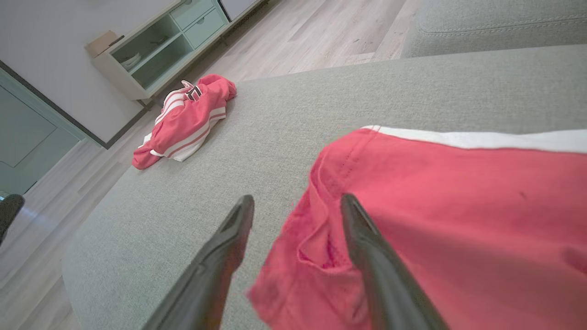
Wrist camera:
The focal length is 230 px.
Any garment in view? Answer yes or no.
yes

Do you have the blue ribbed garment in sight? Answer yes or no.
no

